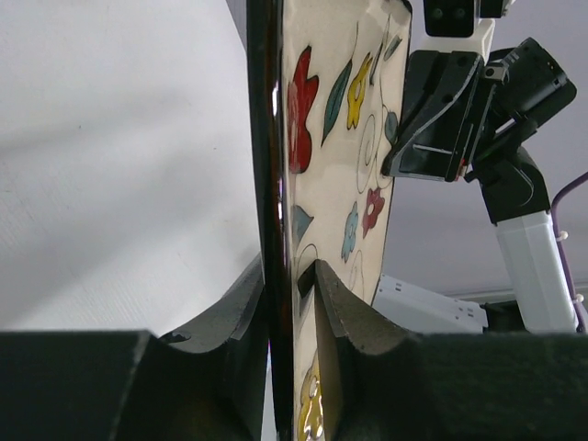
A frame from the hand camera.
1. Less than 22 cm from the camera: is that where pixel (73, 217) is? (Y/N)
N
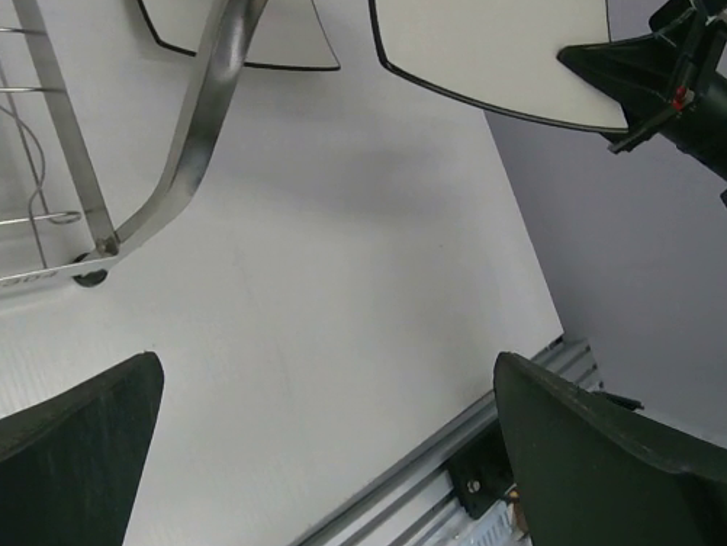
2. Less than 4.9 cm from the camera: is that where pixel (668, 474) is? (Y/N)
N
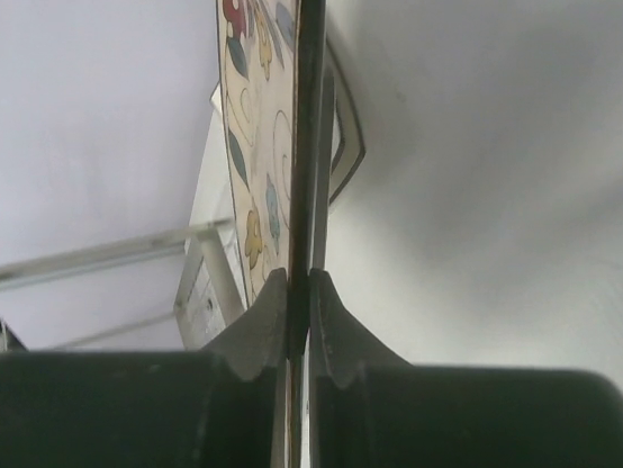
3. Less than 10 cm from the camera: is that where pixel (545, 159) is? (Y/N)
N
